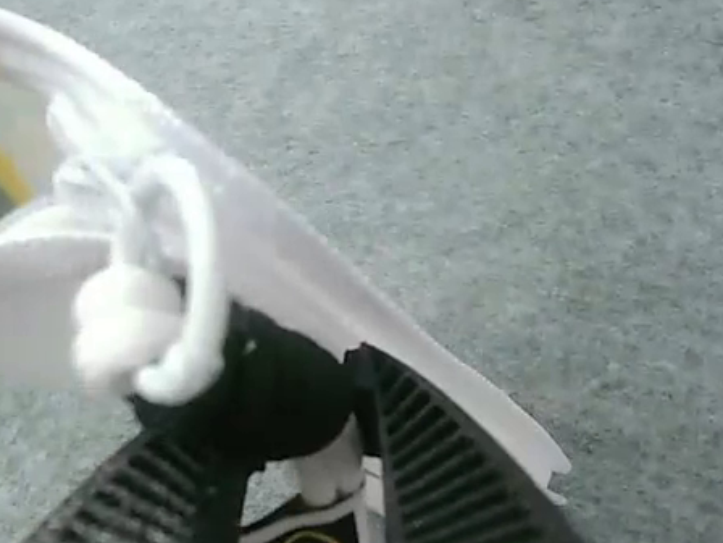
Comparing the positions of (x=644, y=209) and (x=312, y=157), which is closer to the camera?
(x=644, y=209)

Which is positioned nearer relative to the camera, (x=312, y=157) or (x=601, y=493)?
(x=601, y=493)

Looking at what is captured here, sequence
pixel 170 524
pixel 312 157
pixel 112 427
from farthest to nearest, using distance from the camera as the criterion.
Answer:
pixel 312 157 > pixel 112 427 > pixel 170 524

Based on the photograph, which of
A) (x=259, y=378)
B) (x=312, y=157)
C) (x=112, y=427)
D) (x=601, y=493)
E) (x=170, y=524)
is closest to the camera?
(x=170, y=524)

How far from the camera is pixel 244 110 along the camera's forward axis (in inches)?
17.13

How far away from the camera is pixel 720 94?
359 mm

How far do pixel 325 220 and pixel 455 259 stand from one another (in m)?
0.07

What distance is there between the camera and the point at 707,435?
0.27 m

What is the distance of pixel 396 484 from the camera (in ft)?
0.33

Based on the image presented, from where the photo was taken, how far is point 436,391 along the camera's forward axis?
0.12 m

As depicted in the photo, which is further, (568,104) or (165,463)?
(568,104)

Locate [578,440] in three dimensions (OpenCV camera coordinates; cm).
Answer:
(8.0, 6.2, 27.3)

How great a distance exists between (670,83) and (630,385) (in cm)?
17.1

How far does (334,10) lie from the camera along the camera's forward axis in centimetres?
47.4

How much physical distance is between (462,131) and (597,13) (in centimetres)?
11.0

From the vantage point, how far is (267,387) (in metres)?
0.11

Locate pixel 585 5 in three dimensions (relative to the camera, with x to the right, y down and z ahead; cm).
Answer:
(12.6, -15.0, 42.1)

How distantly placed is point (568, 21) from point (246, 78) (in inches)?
7.56

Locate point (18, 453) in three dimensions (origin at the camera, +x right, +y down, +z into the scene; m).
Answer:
(-0.153, 0.081, 0.326)

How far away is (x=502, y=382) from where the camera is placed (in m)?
0.29

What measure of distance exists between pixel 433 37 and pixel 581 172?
139mm

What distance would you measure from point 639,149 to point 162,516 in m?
0.31

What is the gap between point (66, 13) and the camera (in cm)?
55.3
